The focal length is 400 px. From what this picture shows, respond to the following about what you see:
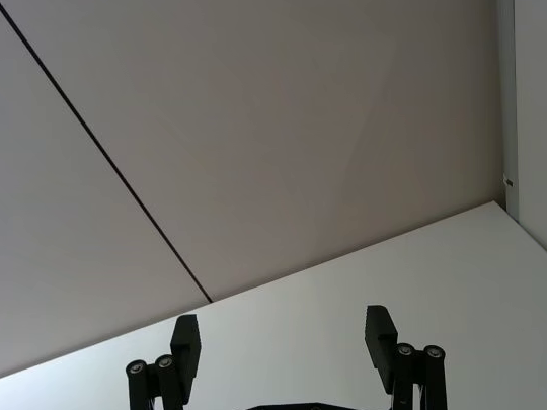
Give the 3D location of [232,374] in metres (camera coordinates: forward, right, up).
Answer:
(0.478, -0.050, -0.207)

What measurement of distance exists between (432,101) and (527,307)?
243 mm

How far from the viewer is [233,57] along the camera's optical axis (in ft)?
1.34

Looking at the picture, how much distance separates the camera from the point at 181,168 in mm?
472

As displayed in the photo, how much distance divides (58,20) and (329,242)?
0.40m

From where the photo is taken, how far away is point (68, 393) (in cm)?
55.1

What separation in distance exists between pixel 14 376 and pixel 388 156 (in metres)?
0.66

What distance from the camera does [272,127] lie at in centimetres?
45.4

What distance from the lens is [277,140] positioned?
0.46 m

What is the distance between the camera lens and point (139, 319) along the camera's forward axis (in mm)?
601

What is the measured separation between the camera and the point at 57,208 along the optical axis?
0.48 metres

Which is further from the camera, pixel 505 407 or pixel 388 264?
pixel 388 264

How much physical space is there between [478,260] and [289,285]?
0.24 meters

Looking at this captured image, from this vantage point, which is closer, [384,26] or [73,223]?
[384,26]

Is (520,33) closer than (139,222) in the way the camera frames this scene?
Yes

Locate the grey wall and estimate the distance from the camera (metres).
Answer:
(253, 109), 0.441 metres

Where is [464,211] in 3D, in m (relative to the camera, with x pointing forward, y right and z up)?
(0.546, 0.261, -0.009)

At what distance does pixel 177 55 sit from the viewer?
1.321ft

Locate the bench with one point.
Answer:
(354, 301)
